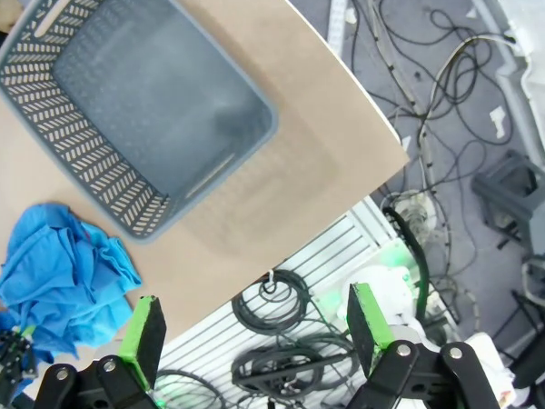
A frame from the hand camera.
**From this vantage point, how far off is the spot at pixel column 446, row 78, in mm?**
approximately 1212 mm

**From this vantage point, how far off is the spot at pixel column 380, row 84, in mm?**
approximately 1224 mm

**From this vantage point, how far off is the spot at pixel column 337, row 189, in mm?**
approximately 470 mm

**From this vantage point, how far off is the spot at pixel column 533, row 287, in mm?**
approximately 1625 mm

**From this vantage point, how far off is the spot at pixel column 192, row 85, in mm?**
approximately 409 mm

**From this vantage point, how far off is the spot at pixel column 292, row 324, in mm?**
approximately 732 mm

